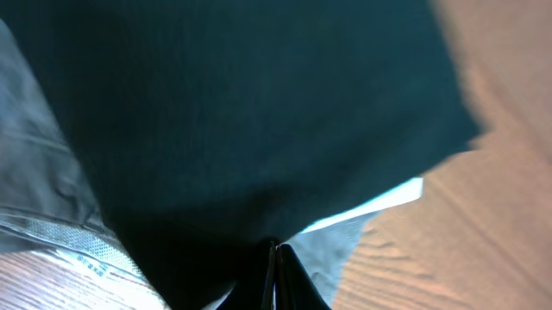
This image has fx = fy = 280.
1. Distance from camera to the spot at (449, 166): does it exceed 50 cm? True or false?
False.
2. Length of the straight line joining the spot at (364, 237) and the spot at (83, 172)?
27.1 cm.
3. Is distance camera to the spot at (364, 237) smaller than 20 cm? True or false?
False.
